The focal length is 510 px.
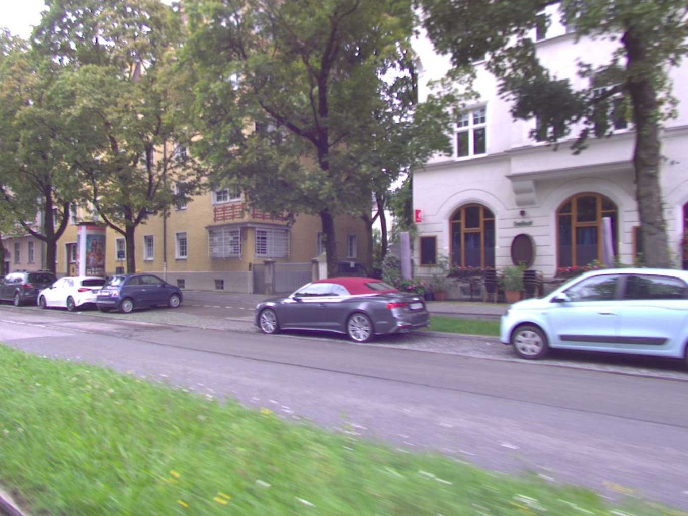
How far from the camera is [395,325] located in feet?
35.2

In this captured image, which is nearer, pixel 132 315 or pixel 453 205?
pixel 132 315

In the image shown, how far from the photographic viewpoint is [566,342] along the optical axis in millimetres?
8899

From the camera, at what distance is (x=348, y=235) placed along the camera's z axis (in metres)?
35.3

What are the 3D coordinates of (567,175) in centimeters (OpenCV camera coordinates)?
(740, -267, 1779)

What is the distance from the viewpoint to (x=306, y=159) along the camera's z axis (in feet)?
52.9

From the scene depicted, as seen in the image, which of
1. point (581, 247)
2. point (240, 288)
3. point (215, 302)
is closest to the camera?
point (581, 247)

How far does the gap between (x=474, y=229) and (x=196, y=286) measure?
674 inches

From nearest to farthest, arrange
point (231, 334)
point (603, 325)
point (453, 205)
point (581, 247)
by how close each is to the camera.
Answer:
1. point (603, 325)
2. point (231, 334)
3. point (581, 247)
4. point (453, 205)

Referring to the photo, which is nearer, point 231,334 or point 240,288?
point 231,334

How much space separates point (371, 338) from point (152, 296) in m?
11.7

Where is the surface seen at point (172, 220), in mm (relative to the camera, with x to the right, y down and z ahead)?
(-11003, -2357, 31379)

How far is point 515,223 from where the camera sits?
1912cm

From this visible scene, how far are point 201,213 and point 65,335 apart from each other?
18258 millimetres

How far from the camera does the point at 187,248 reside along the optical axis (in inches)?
1200

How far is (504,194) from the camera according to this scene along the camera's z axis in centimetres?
1939

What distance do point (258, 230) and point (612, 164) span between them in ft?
56.9

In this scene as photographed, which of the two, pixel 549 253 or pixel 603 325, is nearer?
pixel 603 325

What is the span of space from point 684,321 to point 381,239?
21975 millimetres

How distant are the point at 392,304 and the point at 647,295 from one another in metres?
4.45

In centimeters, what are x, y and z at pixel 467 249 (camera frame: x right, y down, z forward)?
(479, -33, 2046)

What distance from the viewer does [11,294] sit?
22.9 meters

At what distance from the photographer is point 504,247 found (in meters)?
19.4
